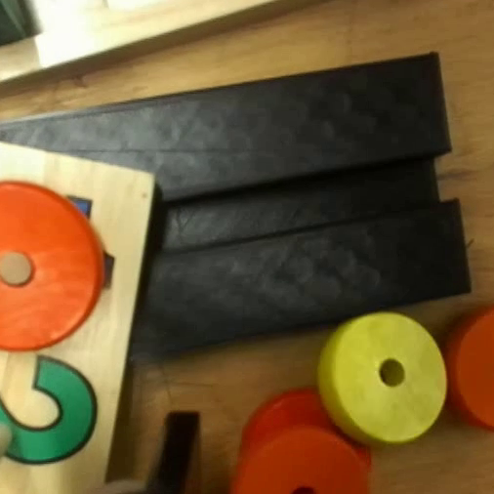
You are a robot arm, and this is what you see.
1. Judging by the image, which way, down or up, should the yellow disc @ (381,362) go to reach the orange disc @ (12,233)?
up
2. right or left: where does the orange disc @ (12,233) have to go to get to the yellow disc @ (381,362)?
right
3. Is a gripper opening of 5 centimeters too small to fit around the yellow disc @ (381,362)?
No
